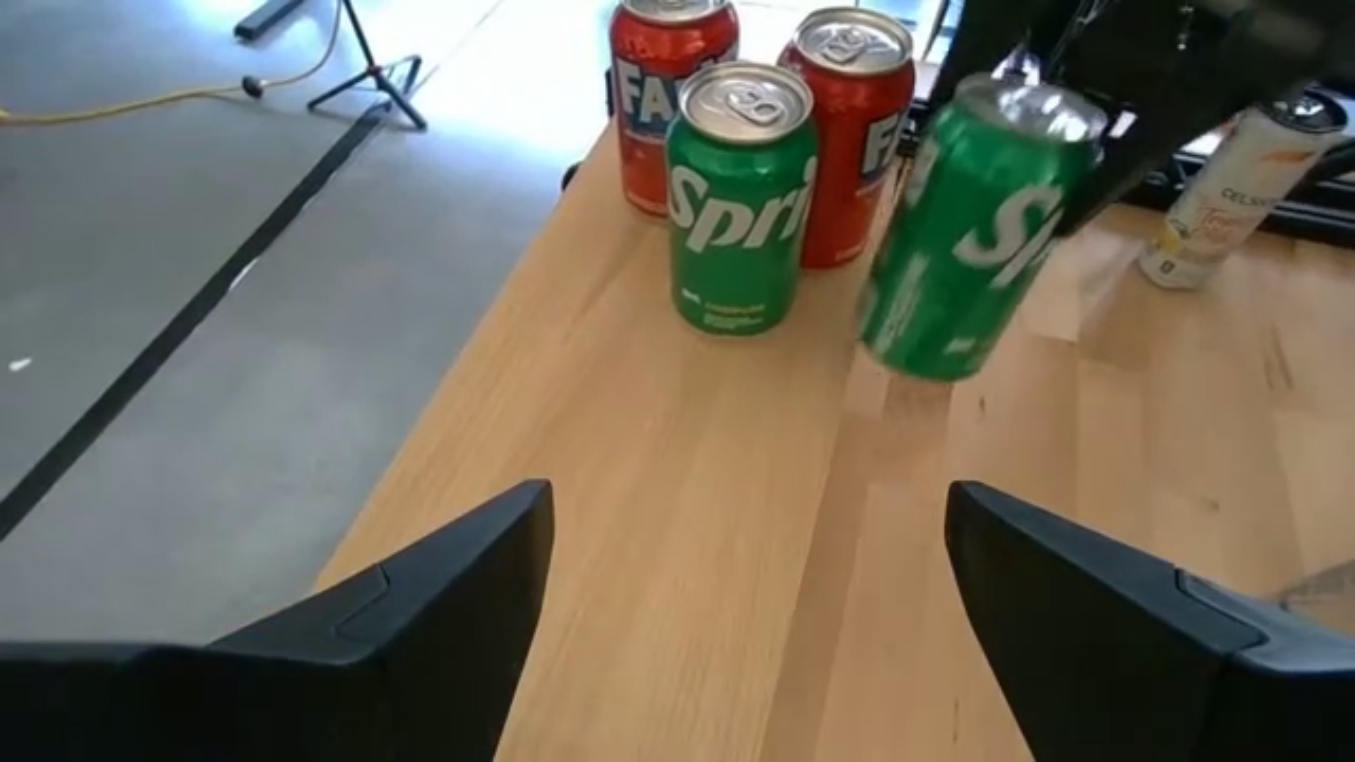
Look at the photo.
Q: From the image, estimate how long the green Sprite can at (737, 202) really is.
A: I'd put the green Sprite can at (737, 202) at 12.9 cm.
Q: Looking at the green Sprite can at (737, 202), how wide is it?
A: Somewhere near 6.1 cm.
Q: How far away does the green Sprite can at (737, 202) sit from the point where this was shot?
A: It's 28.4 cm away.
